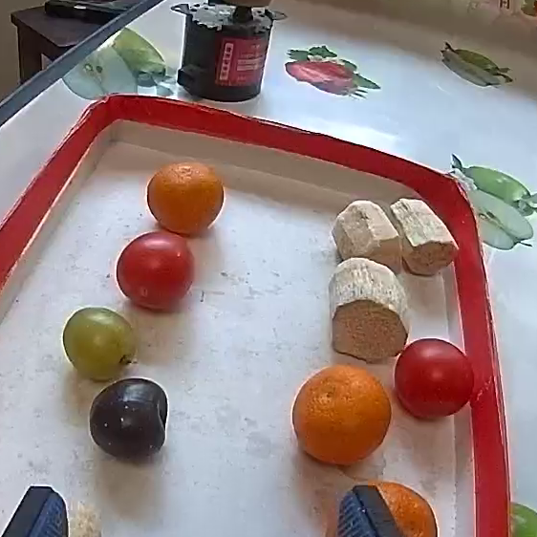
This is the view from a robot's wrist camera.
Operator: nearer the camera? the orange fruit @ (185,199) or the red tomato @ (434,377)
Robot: the red tomato
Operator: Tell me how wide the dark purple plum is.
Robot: 2.5 cm
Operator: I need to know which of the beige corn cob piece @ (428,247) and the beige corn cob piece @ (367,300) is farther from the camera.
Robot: the beige corn cob piece @ (428,247)
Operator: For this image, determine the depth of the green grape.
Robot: 20.8 cm
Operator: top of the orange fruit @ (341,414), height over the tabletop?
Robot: 3.0 cm
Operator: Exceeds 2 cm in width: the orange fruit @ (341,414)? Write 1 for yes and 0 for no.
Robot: 1
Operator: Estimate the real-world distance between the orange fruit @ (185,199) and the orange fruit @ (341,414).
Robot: 12.3 cm
